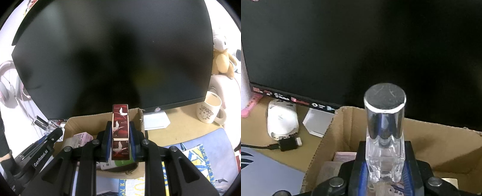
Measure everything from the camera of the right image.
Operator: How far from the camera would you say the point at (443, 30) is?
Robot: 160 millimetres
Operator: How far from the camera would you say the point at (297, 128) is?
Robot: 332 millimetres
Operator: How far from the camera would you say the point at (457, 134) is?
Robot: 227 millimetres
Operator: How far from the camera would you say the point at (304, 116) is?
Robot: 374 millimetres
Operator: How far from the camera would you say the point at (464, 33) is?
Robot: 155 millimetres
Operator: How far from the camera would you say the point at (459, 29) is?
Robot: 154 millimetres
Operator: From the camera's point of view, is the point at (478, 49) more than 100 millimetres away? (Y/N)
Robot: Y
